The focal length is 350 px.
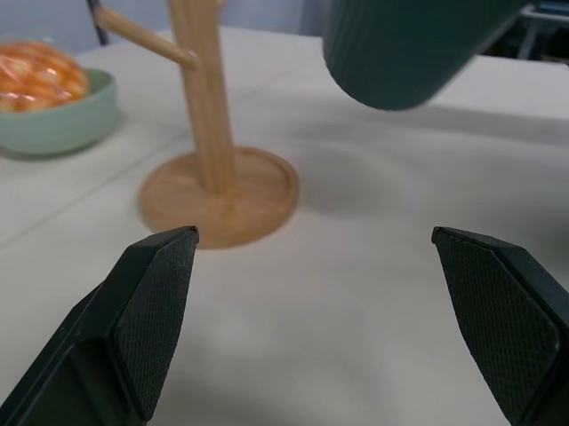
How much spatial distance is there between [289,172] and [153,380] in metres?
0.244

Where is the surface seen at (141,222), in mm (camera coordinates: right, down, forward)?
(-111, 6, 271)

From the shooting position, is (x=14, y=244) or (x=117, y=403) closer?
(x=117, y=403)

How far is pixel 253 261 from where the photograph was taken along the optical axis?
238mm

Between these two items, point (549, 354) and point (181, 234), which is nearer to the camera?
point (549, 354)

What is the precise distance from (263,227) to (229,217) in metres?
0.026

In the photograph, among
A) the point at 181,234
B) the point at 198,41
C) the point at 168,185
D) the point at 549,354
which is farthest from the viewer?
the point at 168,185

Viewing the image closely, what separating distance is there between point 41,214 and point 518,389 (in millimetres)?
327

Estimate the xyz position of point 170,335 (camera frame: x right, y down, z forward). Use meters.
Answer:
(-0.025, 0.027, 0.077)

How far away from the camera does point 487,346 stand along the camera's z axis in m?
0.074

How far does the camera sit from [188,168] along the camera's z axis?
11.98 inches

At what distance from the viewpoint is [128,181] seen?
31.7cm

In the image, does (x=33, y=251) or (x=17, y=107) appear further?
(x=17, y=107)

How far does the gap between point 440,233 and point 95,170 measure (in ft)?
1.075

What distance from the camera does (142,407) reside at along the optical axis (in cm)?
6.5

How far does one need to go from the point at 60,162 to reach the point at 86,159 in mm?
25

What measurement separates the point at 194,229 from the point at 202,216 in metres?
0.162

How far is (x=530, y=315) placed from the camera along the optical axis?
0.062 m

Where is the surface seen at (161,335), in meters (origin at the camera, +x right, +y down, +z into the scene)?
(-0.026, 0.025, 0.072)

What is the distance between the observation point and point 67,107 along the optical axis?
31.3 centimetres

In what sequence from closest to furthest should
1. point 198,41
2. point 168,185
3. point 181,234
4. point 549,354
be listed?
point 549,354
point 181,234
point 198,41
point 168,185

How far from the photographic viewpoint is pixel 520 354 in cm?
6.4

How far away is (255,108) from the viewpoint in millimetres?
438
